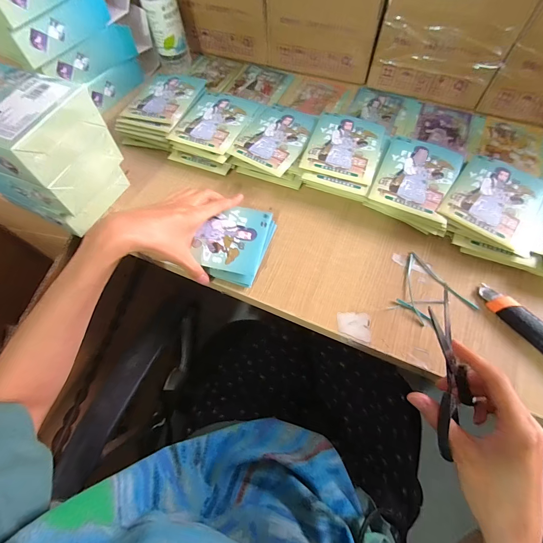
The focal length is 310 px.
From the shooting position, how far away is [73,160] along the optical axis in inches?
14.76

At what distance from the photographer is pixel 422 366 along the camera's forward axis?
360mm

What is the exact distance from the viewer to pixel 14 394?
328 mm

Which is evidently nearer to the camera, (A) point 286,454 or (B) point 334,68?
(A) point 286,454

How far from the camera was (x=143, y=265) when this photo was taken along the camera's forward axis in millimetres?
730

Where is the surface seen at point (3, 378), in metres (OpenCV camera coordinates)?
(-0.283, 0.113, 0.323)

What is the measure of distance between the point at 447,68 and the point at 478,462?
592 millimetres

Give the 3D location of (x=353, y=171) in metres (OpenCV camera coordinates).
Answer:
(0.121, -0.149, 0.455)

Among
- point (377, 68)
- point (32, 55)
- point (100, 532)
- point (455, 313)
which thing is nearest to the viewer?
point (100, 532)

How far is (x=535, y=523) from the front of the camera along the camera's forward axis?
23.1cm

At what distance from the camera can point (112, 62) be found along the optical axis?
55.5 cm

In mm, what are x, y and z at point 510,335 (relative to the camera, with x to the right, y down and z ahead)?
(291, 78, 372)

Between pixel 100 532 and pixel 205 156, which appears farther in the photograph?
pixel 205 156

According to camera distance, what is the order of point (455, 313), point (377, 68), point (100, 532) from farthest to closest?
point (377, 68), point (455, 313), point (100, 532)

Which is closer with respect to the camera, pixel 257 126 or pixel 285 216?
pixel 285 216

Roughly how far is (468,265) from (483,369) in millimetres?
194

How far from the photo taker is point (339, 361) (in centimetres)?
51.1

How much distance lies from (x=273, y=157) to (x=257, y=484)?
18.17 inches

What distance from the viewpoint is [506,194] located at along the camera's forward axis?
42.8 centimetres

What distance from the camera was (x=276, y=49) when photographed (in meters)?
0.599

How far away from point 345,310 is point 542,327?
0.226m

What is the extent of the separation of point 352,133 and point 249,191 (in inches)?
7.55

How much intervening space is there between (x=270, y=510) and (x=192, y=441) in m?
0.129
